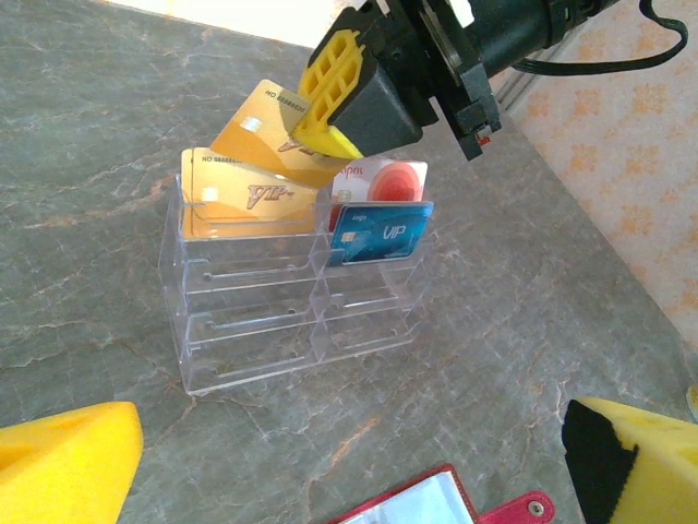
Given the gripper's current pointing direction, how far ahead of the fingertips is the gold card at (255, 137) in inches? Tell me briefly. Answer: Around 7 inches to go.
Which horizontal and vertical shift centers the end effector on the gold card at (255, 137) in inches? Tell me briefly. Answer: 2 inches left and 1 inch up.
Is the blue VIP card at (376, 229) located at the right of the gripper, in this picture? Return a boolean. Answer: True
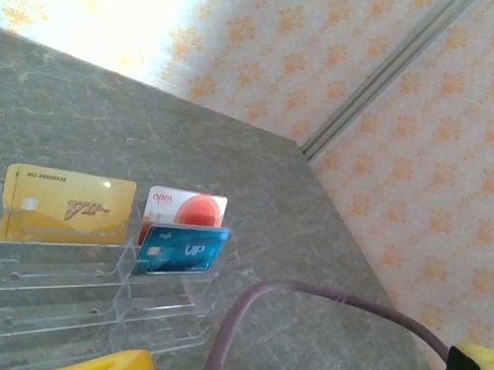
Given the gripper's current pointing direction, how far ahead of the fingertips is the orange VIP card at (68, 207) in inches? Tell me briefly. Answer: Around 8 inches to go.
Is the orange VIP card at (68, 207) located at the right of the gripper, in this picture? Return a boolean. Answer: False
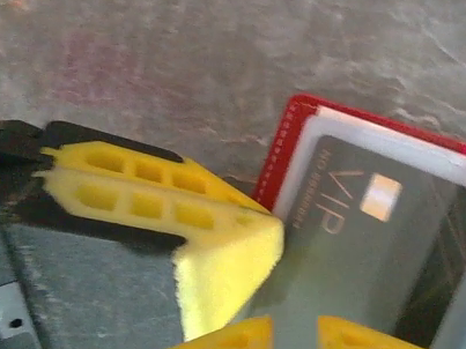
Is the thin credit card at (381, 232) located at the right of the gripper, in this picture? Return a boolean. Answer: True
